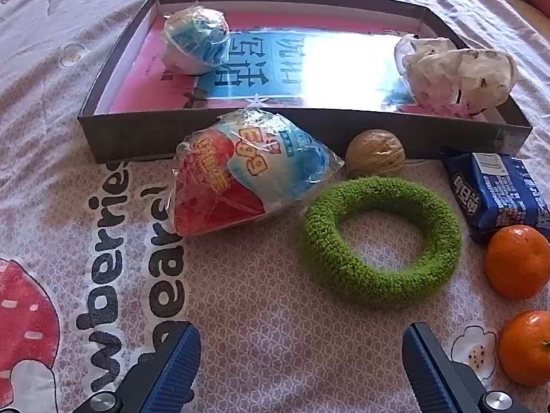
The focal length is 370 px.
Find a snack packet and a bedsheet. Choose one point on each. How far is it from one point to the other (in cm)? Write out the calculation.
Snack packet: at (252, 164), depth ≈ 14.5 cm
Bedsheet: at (9, 268), depth ≈ 14.1 cm
Offset in the image plane ≈ 13.7 cm
Depth offset = 14.5 - 14.1 = 0.4 cm
Distance = sqrt(offset in the image plane^2 + depth offset^2) = sqrt(13.7^2 + 0.4^2) = 13.7 cm
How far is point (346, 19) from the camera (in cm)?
34.1
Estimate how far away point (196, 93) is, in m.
0.236
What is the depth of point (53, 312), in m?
0.135
